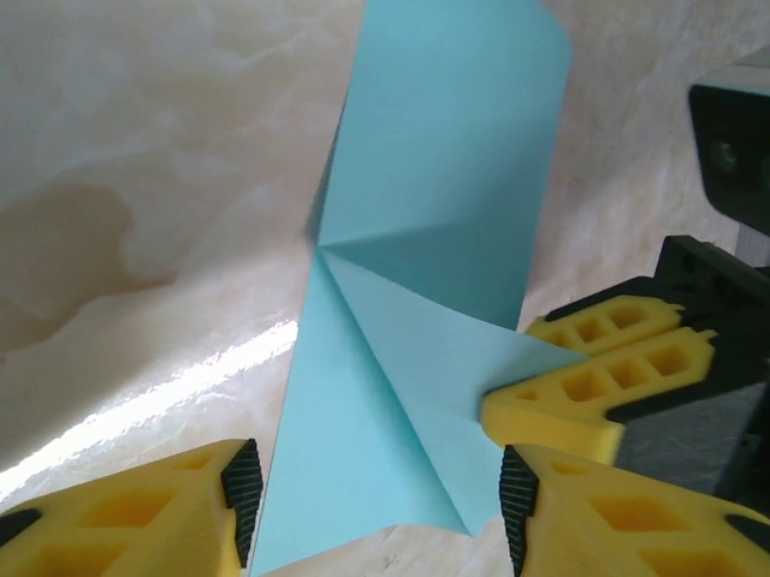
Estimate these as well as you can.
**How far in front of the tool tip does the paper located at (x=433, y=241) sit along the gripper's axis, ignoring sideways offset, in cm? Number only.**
8.9

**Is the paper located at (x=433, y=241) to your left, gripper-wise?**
No.

